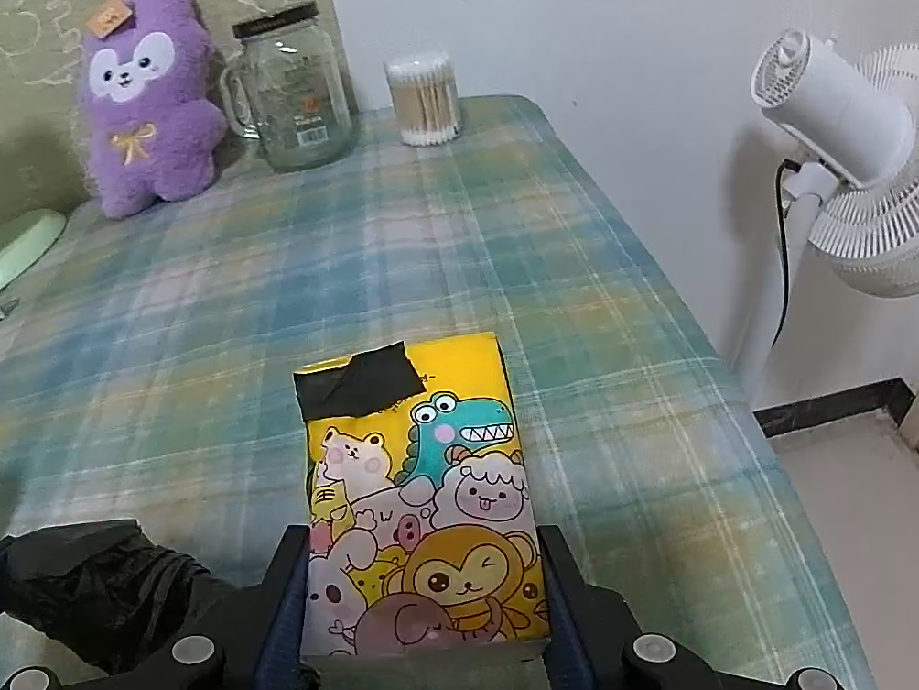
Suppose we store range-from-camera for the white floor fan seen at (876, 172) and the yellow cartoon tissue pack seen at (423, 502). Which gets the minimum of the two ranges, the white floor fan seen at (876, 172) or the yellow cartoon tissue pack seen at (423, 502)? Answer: the yellow cartoon tissue pack
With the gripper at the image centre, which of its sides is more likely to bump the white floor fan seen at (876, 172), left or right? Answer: right
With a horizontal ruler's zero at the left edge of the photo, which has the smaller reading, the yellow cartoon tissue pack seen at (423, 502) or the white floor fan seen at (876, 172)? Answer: the yellow cartoon tissue pack
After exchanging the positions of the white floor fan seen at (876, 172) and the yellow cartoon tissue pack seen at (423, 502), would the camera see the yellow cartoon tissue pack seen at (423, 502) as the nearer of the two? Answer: no
